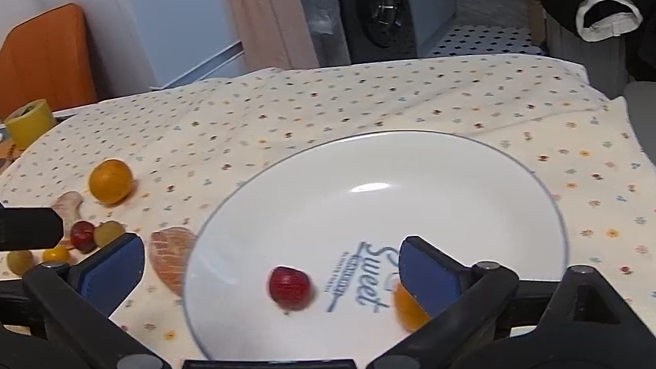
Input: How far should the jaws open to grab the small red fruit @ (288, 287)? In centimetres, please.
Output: 2.5 cm
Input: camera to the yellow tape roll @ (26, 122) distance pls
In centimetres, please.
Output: 60.1 cm
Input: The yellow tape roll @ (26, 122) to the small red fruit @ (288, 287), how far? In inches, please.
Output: 21.5 in
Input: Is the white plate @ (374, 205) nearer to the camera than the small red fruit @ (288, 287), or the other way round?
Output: the small red fruit
